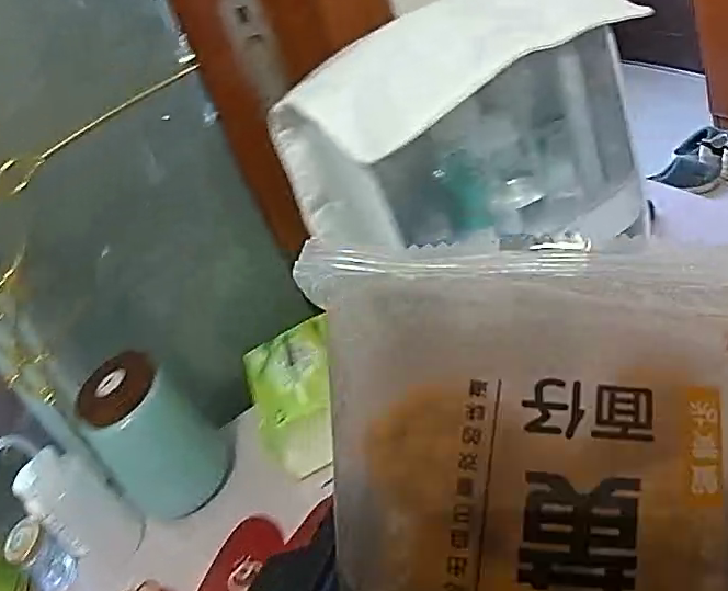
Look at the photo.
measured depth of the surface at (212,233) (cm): 66
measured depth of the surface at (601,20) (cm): 48
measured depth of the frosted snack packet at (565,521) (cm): 9
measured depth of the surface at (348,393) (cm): 11
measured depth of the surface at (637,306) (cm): 10
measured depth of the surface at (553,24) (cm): 48
